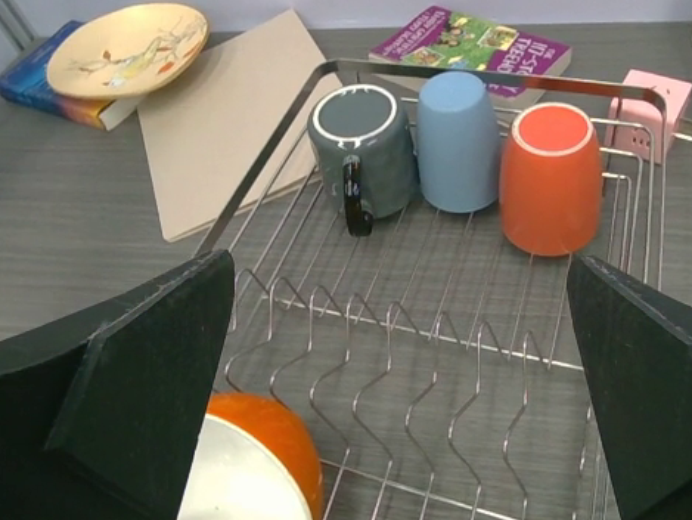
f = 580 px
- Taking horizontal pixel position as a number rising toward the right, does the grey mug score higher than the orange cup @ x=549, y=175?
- no
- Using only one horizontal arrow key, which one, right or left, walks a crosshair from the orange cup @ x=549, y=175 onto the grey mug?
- left
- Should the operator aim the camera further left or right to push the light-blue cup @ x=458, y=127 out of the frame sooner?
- left
